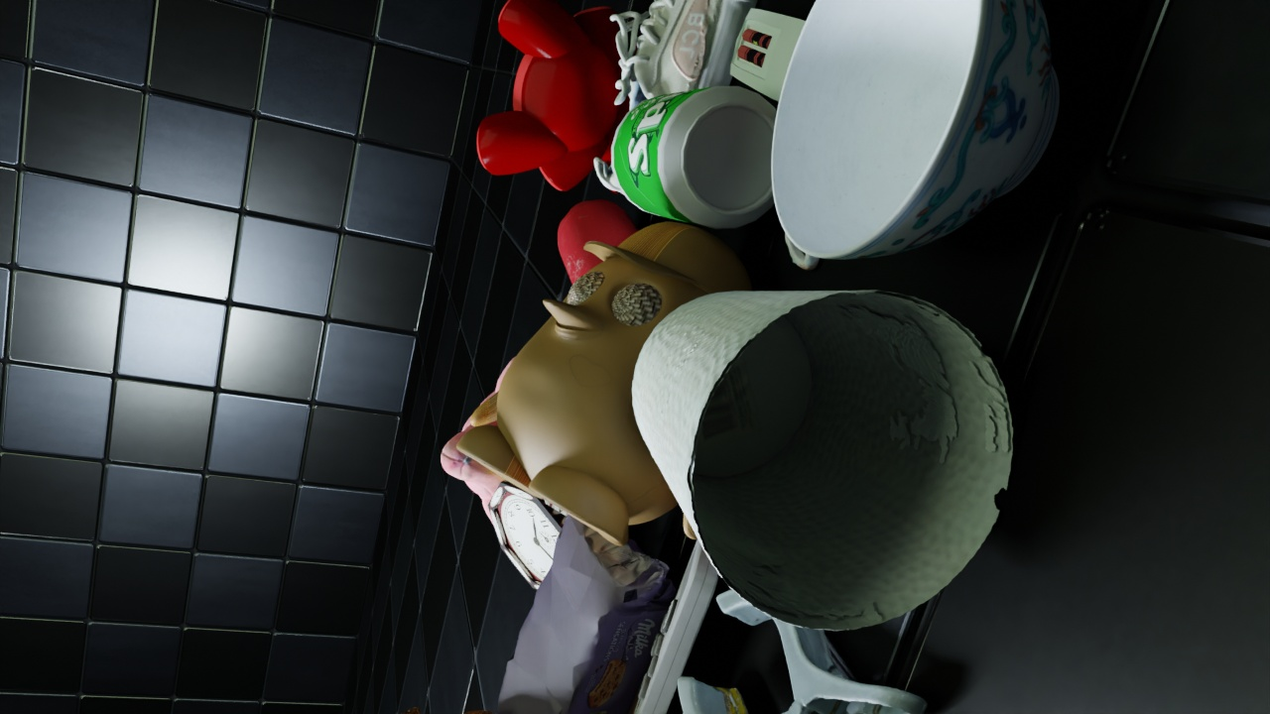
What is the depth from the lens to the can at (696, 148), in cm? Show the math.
Edges: (594, 163), (770, 163)
Physical size across the line of sight ≈ 11.9 cm
Size in pixels = 770 - 594 = 176 px
Focal length ≈ 910 px
Distance from the camera = focal length * physical size / size in pixels = 910 * 11.9 / 176 = 61.5 cm
